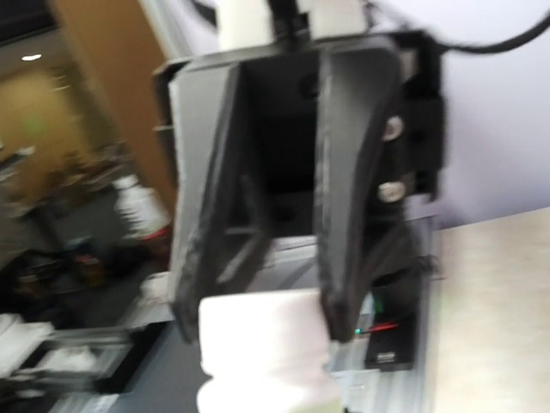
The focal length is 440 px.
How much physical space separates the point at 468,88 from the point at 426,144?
0.52 meters

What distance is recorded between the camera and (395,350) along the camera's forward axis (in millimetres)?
480

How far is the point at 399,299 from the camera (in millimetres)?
508

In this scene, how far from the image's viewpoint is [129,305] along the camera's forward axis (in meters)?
2.58

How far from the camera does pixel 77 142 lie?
4.41 metres

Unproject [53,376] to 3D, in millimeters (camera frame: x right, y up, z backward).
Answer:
(-387, -302, -705)

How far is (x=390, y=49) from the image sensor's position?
11.3cm

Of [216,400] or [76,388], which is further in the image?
[76,388]

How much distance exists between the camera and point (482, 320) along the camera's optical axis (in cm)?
47.0

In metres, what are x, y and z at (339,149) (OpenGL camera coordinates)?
(0.015, 0.013, -0.097)

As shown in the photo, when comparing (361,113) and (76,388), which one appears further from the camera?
(76,388)

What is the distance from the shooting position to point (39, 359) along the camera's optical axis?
2.655 ft

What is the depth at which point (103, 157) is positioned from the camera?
461.2cm

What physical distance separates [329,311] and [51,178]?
4612 mm

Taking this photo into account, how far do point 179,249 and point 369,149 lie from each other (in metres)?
0.05

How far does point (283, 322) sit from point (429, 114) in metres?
0.10

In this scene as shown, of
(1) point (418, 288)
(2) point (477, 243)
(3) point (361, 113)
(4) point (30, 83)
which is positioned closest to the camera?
(3) point (361, 113)

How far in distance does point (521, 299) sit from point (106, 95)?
4.610 feet

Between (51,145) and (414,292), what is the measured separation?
443.8 centimetres

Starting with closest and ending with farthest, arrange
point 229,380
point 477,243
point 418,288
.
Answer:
point 229,380, point 418,288, point 477,243

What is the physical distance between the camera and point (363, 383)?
467mm

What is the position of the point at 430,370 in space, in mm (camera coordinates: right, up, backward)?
(173, -177, -443)
